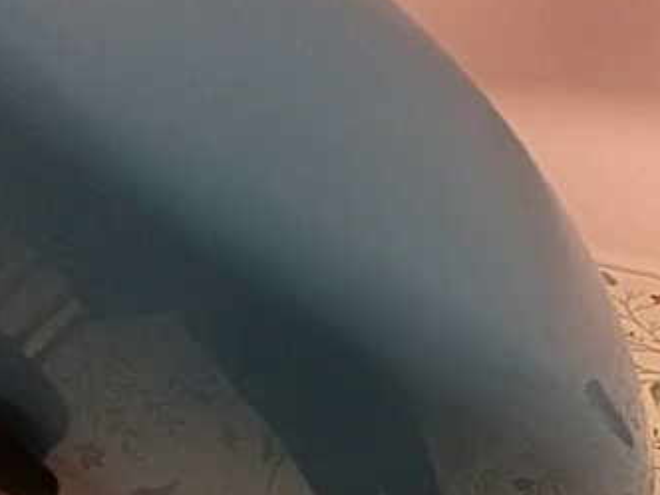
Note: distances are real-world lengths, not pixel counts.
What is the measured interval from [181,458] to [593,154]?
0.60 meters

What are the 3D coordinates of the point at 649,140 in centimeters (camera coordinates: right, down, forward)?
(28.2, -9.8, 55.2)

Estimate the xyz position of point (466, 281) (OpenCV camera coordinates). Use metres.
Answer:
(0.014, 0.003, 0.067)

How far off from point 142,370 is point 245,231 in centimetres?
1.6

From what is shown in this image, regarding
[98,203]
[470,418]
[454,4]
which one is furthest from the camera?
[454,4]

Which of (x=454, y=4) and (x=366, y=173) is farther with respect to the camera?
(x=454, y=4)

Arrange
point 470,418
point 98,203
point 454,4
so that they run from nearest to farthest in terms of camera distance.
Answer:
point 98,203, point 470,418, point 454,4

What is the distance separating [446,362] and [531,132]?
0.61 metres

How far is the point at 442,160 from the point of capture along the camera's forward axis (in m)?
0.07

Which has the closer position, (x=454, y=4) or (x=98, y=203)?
(x=98, y=203)

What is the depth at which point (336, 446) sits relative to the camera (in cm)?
6.8

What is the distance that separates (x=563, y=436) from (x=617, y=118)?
1.833 ft

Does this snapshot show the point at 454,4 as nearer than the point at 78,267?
No

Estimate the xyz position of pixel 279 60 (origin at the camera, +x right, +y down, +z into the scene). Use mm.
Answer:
(-5, -17, 62)

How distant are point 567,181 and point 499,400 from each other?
0.60m

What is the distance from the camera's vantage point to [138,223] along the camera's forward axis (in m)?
0.05

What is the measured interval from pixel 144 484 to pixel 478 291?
0.133 ft

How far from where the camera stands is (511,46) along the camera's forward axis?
0.61m

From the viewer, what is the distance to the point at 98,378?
0.06 meters

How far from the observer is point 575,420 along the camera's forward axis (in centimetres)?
7.7

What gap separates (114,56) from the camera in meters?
0.05

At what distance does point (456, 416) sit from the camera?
6.8 cm

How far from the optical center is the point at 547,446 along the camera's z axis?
0.248ft
